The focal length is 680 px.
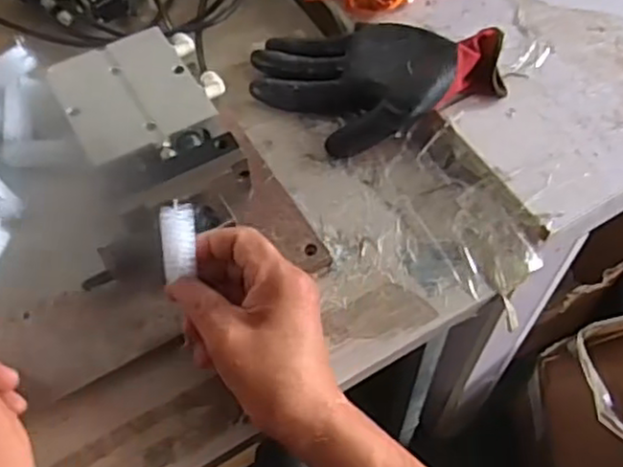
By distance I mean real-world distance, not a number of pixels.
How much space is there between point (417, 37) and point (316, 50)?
87mm

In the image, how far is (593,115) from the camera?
0.549m

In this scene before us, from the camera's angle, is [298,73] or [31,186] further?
[298,73]

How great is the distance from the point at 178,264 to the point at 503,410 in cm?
87.0

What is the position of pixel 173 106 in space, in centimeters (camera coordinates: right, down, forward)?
(-10.1, -9.4, 51.7)

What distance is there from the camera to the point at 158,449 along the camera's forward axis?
1.424 feet

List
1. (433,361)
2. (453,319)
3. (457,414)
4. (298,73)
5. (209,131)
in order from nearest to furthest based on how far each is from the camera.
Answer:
(453,319) → (209,131) → (298,73) → (433,361) → (457,414)

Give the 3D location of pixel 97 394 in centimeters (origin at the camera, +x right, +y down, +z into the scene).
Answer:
(-14.0, 10.6, 45.6)

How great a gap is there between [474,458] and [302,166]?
0.800 metres

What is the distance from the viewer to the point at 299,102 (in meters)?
0.577

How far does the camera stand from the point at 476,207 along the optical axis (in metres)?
0.511

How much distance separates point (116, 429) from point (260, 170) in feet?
0.703

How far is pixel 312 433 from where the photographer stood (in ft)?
1.246

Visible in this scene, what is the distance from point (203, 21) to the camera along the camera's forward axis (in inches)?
24.70

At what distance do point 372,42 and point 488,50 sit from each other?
0.318ft

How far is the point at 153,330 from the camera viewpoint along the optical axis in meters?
0.465

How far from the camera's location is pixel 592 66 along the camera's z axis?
57.9cm

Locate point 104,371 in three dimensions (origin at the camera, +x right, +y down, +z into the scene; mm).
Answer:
(-136, 92, 461)

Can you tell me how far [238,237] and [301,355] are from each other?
84 mm

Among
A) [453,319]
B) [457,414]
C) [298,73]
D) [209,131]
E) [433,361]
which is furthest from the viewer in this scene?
[457,414]

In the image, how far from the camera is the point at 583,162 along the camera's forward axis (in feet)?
1.711

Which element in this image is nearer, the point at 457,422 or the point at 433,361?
the point at 433,361

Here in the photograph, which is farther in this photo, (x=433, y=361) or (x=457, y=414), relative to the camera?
(x=457, y=414)
